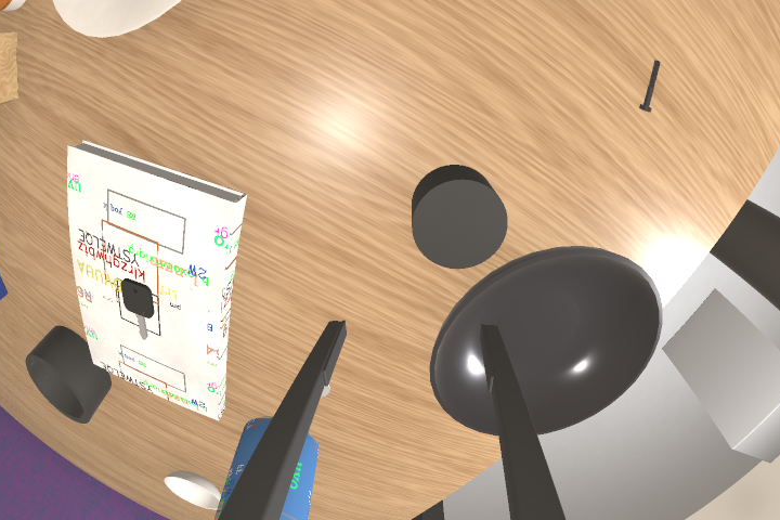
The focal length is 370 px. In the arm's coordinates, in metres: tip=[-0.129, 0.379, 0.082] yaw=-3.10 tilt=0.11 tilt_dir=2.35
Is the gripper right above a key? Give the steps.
Key: pixel (138, 302)
Where the gripper would land: (411, 263)
Gap right in the picture ≈ -0.197 m
Gap up in the picture ≈ -0.018 m
Picture right, in the arm's axes = (cos(yaw), sin(yaw)) = (cos(-3.10), sin(-3.10)) = (-0.999, -0.042)
Picture up, in the arm's axes = (-sin(yaw), cos(yaw)) = (0.042, -0.999)
Move = gap right · picture right + gap up · picture up = -0.197 · (-0.999, -0.042) + (-0.018) · (0.042, -0.999) = (0.196, 0.026) m
Goal = tip + move = (-0.129, 0.379) + (0.196, 0.026) = (0.067, 0.405) m
Length of the move = √(0.196² + 0.026²) = 0.198 m
Lined up (within 0.02 m)? 0.198 ≥ 0.02, so no
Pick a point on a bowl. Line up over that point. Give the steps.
Bowl: pixel (550, 336)
Where the gripper would land: (411, 263)
Gap right in the picture ≈ 0.099 m
Gap up in the picture ≈ -0.059 m
Picture right, in the arm's axes = (cos(yaw), sin(yaw)) = (cos(-3.10), sin(-3.10)) = (-0.999, -0.042)
Picture up, in the arm's axes = (-sin(yaw), cos(yaw)) = (0.042, -0.999)
Move = gap right · picture right + gap up · picture up = 0.099 · (-0.999, -0.042) + (-0.059) · (0.042, -0.999) = (-0.101, 0.055) m
Goal = tip + move = (-0.129, 0.379) + (-0.101, 0.055) = (-0.230, 0.434) m
Length of the move = √((-0.101)² + 0.055²) = 0.115 m
Lined up already (within 0.02 m)? 0.115 ≥ 0.02, so no
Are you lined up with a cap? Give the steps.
Cap: pixel (457, 217)
Where the gripper would land: (411, 263)
Gap right in the picture ≈ 0.023 m
Gap up in the picture ≈ 0.042 m
Picture right, in the arm's axes = (cos(yaw), sin(yaw)) = (cos(-3.10), sin(-3.10)) = (-0.999, -0.042)
Picture up, in the arm's axes = (-sin(yaw), cos(yaw)) = (0.042, -0.999)
Move = gap right · picture right + gap up · picture up = 0.023 · (-0.999, -0.042) + 0.042 · (0.042, -0.999) = (-0.021, -0.043) m
Goal = tip + move = (-0.129, 0.379) + (-0.021, -0.043) = (-0.150, 0.336) m
Length of the move = √((-0.021)² + (-0.043)²) = 0.048 m
Lined up (within 0.02 m)? 0.048 ≥ 0.02, so no
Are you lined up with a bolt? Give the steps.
Bolt: pixel (650, 88)
Where the gripper would land: (411, 263)
Gap right in the picture ≈ 0.139 m
Gap up in the picture ≈ 0.115 m
Picture right, in the arm's axes = (cos(yaw), sin(yaw)) = (cos(-3.10), sin(-3.10)) = (-0.999, -0.042)
Picture up, in the arm's axes = (-sin(yaw), cos(yaw)) = (0.042, -0.999)
Move = gap right · picture right + gap up · picture up = 0.139 · (-0.999, -0.042) + 0.115 · (0.042, -0.999) = (-0.134, -0.121) m
Goal = tip + move = (-0.129, 0.379) + (-0.134, -0.121) = (-0.263, 0.258) m
Length of the move = √((-0.134)² + (-0.121)²) = 0.181 m
Lined up (within 0.02 m)? 0.181 ≥ 0.02, so no
